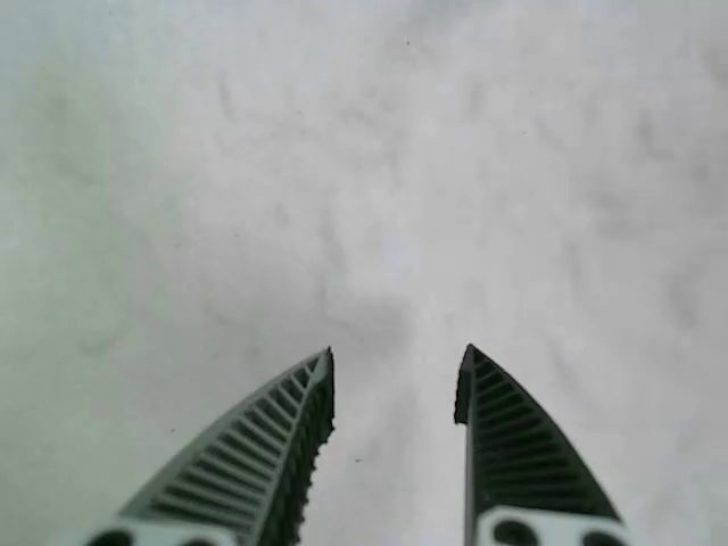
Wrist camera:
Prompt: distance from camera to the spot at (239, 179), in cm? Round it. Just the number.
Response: 13

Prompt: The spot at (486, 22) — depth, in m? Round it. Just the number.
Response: 0.12

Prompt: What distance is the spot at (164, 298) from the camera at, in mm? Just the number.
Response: 141

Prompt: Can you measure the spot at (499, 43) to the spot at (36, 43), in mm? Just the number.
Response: 118

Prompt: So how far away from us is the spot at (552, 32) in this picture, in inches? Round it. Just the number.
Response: 5

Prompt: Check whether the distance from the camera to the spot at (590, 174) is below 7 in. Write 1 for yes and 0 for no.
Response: 1

